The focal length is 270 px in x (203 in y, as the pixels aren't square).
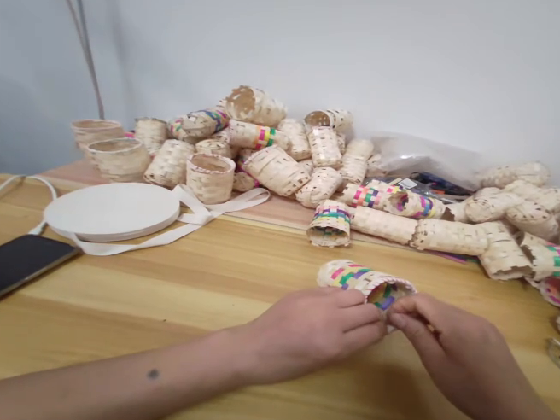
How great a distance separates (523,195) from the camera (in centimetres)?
45.7

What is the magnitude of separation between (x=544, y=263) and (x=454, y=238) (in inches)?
5.04

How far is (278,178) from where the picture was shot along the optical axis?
0.49 m

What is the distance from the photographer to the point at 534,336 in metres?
0.30

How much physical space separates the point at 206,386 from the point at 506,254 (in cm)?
43.1

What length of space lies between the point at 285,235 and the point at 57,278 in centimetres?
27.8

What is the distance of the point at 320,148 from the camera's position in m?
0.55

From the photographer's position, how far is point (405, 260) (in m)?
0.41

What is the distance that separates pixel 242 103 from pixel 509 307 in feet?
2.28

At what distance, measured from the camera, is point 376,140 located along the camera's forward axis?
2.149ft

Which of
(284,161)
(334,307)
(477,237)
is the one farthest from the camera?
(284,161)

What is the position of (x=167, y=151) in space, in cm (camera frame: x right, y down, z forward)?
(-19.4, -13.8, 52.0)

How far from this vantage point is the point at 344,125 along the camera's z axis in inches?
23.37

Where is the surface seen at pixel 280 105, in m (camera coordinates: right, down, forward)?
(0.004, -0.294, 0.575)

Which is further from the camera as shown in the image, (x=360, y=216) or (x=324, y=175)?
(x=324, y=175)

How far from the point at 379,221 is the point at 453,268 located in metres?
0.16

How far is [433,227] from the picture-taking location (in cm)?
39.6

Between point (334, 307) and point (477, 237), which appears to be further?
point (477, 237)

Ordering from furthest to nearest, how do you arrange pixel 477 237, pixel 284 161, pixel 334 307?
pixel 284 161 > pixel 477 237 > pixel 334 307

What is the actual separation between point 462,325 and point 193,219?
1.324 feet

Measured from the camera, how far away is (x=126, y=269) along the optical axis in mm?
369

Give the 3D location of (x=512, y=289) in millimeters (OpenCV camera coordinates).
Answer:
(363, 167, 370)
